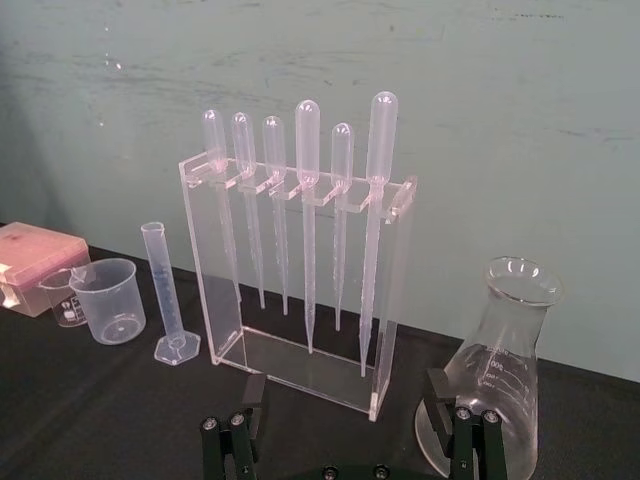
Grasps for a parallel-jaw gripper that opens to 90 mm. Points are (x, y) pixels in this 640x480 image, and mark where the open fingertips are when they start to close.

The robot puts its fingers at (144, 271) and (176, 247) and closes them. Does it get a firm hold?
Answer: Yes

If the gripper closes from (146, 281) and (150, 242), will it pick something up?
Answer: Yes

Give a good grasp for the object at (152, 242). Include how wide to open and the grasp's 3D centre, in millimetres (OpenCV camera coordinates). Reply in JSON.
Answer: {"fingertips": [[128, 276], [187, 243]], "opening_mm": 59, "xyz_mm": [-136, 10, 324]}

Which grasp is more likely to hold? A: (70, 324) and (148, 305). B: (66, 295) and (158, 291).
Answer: B

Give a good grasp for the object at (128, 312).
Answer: [[66, 313], [152, 285]]

